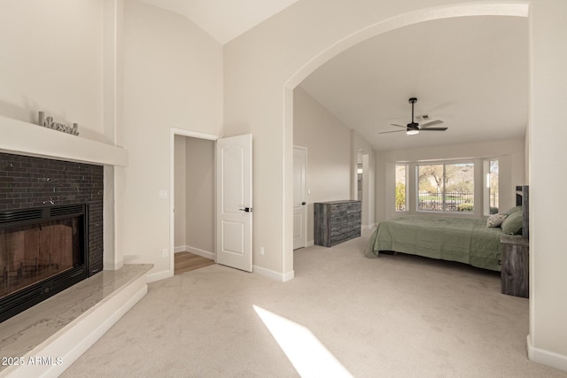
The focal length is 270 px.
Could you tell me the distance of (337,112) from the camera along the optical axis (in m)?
6.66

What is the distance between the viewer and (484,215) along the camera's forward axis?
7.74 meters

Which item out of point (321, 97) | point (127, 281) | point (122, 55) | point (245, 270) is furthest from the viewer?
point (321, 97)

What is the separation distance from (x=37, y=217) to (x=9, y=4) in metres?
1.68

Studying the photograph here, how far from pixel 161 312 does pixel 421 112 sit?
6037mm

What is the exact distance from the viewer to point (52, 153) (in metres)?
2.14

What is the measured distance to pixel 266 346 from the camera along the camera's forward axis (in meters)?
2.20

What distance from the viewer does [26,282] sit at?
2.21 meters

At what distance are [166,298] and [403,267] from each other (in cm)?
345

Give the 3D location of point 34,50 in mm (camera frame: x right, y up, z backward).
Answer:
(-2128, 1184, -2338)

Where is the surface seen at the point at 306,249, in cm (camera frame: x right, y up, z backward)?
(47, -125, -568)

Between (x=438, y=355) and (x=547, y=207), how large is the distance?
4.39ft

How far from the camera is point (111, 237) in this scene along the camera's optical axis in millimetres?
3158

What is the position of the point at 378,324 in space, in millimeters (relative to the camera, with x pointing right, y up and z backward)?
(886, -1261, -2539)

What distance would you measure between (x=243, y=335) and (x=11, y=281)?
185 centimetres

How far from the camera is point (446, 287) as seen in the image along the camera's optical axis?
349cm

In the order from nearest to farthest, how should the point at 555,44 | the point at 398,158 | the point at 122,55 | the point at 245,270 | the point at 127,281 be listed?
the point at 555,44
the point at 127,281
the point at 122,55
the point at 245,270
the point at 398,158

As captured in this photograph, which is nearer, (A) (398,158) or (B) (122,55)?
(B) (122,55)

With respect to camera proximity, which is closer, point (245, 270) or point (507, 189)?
point (245, 270)

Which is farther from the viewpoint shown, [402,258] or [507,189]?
[507,189]

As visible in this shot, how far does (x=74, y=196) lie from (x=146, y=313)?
1384mm

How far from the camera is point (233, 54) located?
4.40 meters

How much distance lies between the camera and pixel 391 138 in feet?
25.8
